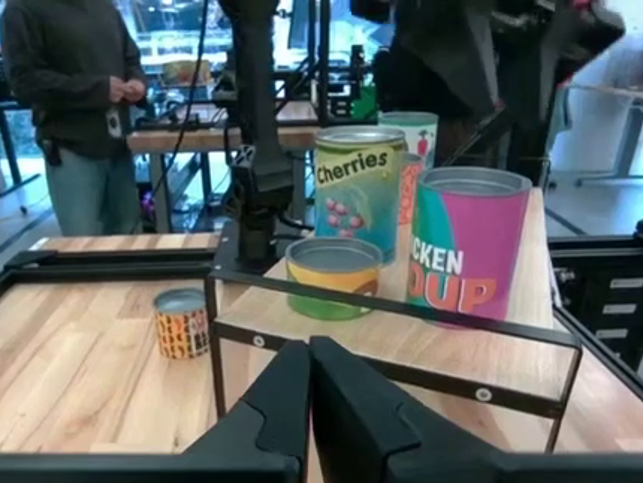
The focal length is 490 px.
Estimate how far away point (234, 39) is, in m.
0.593
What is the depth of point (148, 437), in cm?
42.0
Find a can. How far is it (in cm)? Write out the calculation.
Position in the image: (361, 150)
Endpoints: (317, 188), (399, 196)
Size in pixels = sqrt((399 - 317)^2 + (196 - 188)^2) = 82 px
Actual size ≈ 6.0 cm
Depth = focal length * actual size / size in pixels = 490 * 6.0 / 82 = 35.9 cm
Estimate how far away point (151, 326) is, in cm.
58.6
